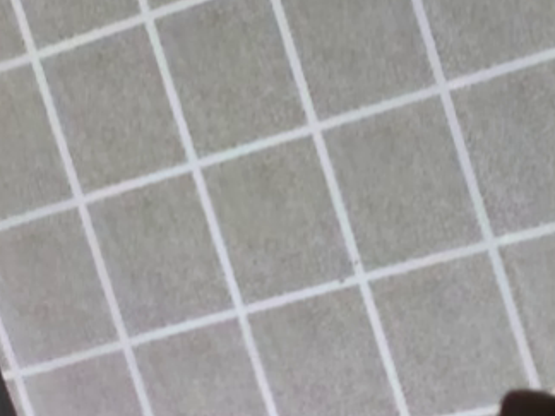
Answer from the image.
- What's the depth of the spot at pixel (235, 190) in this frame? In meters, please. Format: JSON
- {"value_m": 0.311}
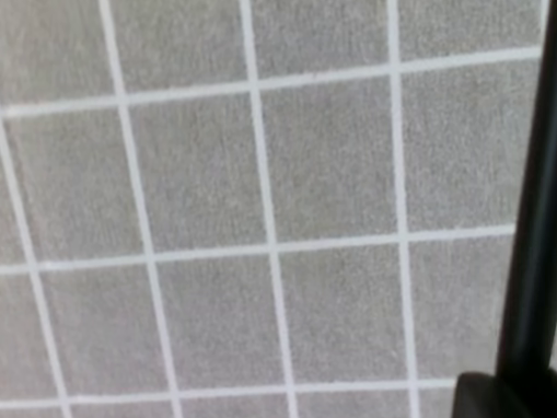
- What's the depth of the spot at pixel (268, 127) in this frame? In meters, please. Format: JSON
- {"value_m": 0.188}
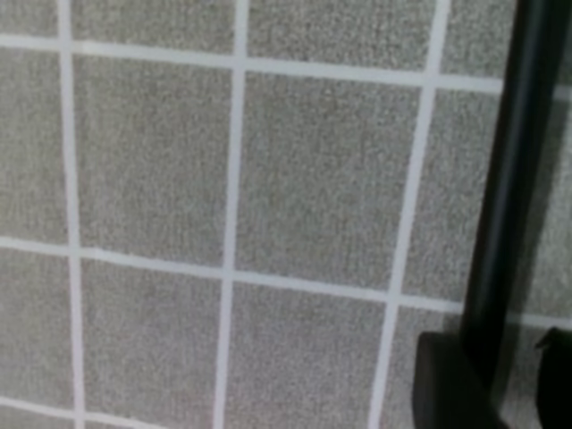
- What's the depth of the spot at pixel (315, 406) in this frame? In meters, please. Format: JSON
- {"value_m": 0.137}
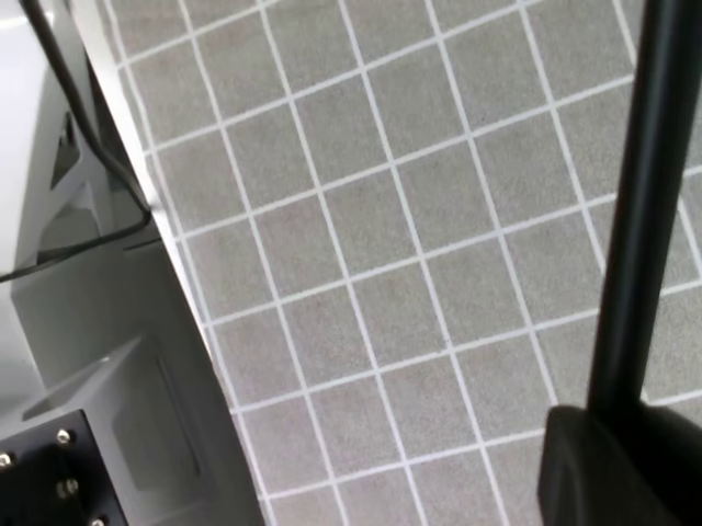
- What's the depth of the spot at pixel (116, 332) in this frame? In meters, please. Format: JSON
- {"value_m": 0.541}
